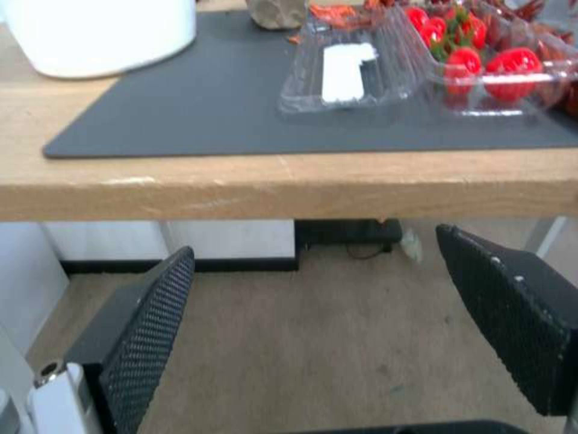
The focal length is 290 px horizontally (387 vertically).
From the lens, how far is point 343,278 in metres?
1.086

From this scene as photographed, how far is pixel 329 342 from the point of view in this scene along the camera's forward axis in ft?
3.033

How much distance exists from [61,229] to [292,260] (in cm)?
84.2

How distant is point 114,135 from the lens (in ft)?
0.720

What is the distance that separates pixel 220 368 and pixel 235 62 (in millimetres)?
746

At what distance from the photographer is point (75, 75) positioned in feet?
0.986

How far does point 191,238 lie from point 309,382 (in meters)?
0.561

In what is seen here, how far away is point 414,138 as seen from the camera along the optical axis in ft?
0.646

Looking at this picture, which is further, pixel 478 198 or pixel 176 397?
pixel 176 397

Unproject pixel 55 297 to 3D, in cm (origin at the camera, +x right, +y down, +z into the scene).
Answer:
(-84.4, 21.4, 105.9)

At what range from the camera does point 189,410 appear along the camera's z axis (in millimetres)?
810

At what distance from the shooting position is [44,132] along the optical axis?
23.4cm

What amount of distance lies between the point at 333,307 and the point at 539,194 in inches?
34.28

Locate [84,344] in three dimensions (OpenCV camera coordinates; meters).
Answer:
(-0.052, 0.024, 0.075)

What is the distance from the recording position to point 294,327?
3.153ft

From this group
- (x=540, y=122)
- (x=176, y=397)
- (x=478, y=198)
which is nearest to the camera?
(x=478, y=198)

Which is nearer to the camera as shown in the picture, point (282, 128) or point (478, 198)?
point (478, 198)

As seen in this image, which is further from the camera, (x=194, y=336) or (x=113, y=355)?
(x=194, y=336)

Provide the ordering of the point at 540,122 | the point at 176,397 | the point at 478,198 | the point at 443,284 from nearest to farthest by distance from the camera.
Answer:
the point at 478,198
the point at 540,122
the point at 176,397
the point at 443,284

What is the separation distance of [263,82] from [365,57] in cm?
10.1

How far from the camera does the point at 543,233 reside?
0.850m

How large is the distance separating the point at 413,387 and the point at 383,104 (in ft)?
2.659

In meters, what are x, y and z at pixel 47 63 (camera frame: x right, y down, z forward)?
(-0.248, -0.120, 0.300)
